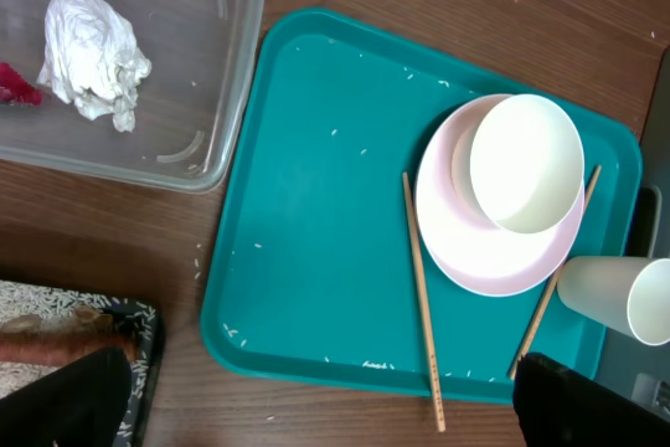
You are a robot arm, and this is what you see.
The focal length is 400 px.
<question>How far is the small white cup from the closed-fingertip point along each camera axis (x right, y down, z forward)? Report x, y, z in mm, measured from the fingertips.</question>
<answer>258, 29, 243</answer>
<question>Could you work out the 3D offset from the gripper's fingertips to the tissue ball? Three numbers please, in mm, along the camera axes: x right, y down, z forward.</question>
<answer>-146, -140, 158</answer>
